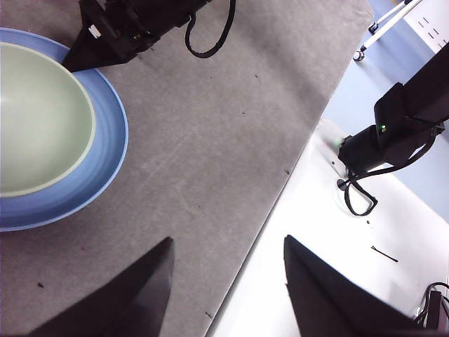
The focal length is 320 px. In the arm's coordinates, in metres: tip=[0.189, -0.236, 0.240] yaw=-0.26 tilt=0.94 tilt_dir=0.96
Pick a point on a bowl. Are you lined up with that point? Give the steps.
Bowl: at (38, 119)
Going straight down, the gripper lands at: (132, 304)
Offset right in the image ~ -0.119 m
Offset up in the image ~ 0.168 m
Image right, in the arm's axes = (cos(yaw), sin(yaw)) = (cos(-0.26), sin(-0.26)) = (0.966, -0.257)
Image up, in the arm's axes = (-sin(yaw), cos(yaw)) = (0.257, 0.966)
Move = offset right * image right + offset up * image up = -0.119 * (0.966, -0.257) + 0.168 * (0.257, 0.966) = (-0.072, 0.193) m
New position = tip + move = (0.189, -0.236) + (-0.072, 0.193) = (0.117, -0.043) m
Length of the move = sqrt((-0.072)**2 + 0.193**2) = 0.206 m
Lined up (within 0.02 m)? 0.206 >= 0.02, so no
